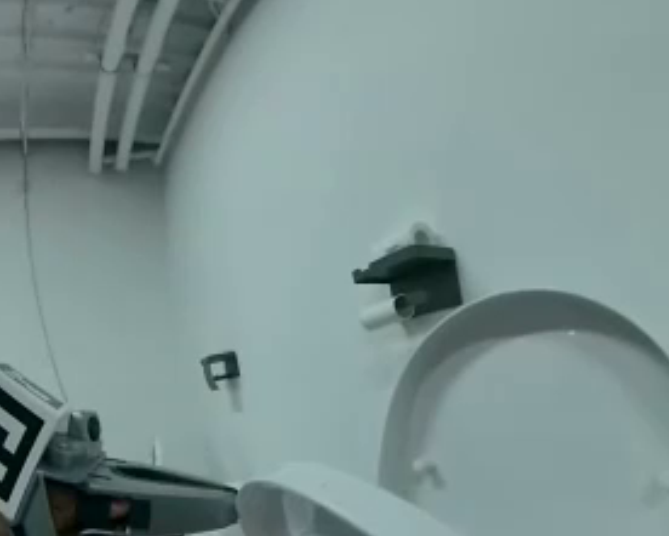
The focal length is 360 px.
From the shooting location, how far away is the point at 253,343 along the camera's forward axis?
4.272ft

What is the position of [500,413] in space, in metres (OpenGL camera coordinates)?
(0.150, -0.132, -0.299)

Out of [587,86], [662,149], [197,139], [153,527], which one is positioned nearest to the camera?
[153,527]

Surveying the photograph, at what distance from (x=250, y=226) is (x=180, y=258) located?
100.1 centimetres

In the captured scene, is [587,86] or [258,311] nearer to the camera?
[587,86]

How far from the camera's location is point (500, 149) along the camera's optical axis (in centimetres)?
53.9

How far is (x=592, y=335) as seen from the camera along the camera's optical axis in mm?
243

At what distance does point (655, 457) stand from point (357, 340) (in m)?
0.674

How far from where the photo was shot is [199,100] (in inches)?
80.49

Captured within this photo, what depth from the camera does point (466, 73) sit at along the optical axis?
608mm

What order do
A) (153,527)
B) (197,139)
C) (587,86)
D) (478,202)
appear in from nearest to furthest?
(153,527) < (587,86) < (478,202) < (197,139)

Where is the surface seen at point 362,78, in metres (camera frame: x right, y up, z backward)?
(0.041, 0.426, -0.856)

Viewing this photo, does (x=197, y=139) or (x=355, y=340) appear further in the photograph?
(x=197, y=139)

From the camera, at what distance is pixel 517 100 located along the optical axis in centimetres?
52.1

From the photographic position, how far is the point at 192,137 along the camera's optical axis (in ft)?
6.788

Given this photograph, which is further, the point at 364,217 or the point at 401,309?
the point at 364,217

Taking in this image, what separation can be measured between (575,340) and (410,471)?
238 mm

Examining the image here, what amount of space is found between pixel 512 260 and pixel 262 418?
1.066 m

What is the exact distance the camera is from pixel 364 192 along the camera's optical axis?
0.815 metres

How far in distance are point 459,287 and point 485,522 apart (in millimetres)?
382

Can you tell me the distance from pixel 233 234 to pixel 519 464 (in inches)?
52.56

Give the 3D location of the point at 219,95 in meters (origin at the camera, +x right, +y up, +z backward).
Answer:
(-0.537, 0.772, -1.765)

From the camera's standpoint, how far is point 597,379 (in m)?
0.229
